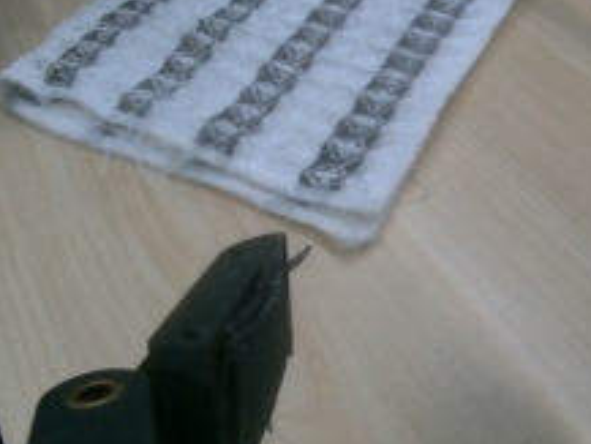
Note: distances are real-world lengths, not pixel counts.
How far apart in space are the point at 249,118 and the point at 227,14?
0.05 meters

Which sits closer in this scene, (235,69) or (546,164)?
(546,164)

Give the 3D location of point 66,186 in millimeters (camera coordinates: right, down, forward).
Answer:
(-67, -10, 192)

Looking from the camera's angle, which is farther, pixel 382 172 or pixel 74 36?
pixel 74 36

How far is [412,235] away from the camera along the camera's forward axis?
0.16 metres

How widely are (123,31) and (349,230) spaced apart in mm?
121

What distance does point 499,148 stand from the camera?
0.17 metres

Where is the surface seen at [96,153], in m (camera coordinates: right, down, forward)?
(-0.060, -0.021, 0.197)

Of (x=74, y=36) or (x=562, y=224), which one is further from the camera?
(x=74, y=36)

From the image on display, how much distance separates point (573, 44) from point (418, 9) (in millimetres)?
55

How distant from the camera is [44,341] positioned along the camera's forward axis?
6.47 inches

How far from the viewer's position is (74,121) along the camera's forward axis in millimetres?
207

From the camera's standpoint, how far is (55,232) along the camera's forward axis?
18.3cm

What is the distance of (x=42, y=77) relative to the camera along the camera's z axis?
21.8cm

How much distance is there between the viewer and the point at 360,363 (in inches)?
5.59

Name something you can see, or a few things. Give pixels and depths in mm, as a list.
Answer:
- towel [273,72]: 202 mm

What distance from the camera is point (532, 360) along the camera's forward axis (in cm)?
13.3

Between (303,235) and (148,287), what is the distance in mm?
43
